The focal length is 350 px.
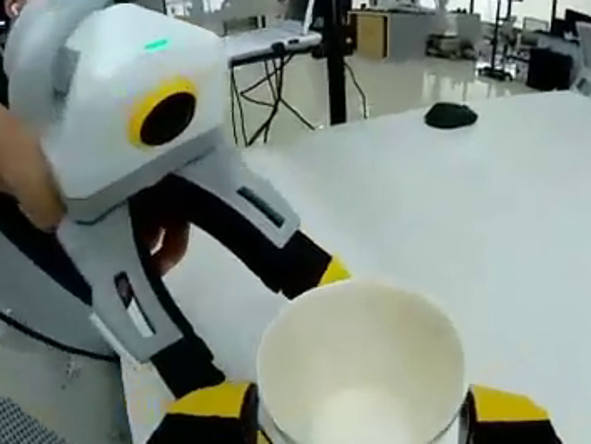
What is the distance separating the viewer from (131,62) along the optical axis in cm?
8.8

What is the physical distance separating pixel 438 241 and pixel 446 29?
17.271ft

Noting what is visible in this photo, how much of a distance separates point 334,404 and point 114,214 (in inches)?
4.52

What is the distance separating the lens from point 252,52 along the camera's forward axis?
48.9cm

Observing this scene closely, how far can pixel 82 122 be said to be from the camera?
0.09 m

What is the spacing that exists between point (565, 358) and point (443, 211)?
208mm

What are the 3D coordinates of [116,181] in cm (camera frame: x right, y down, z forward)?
(-6.6, -1.4, 11.7)

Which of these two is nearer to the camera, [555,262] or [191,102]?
[191,102]

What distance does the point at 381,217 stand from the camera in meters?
0.36

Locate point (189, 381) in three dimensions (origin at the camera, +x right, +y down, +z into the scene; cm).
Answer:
(-4.3, 6.1, 12.2)

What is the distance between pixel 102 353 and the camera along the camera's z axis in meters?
0.25

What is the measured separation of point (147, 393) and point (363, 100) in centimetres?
308.9

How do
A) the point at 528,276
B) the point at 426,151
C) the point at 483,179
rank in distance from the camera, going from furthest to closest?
the point at 426,151 → the point at 483,179 → the point at 528,276

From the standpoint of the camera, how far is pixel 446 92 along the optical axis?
124.88 inches

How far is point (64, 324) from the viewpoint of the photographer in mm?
227

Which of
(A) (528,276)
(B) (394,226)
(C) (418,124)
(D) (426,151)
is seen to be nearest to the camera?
(A) (528,276)

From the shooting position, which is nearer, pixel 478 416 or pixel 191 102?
pixel 478 416

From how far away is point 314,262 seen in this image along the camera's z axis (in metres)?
0.17

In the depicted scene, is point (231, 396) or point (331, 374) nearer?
point (231, 396)

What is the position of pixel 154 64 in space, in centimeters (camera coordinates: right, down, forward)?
(-4.4, -4.6, 9.2)

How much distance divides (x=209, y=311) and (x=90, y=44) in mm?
240

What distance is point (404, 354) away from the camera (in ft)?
0.40

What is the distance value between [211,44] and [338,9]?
0.61 metres
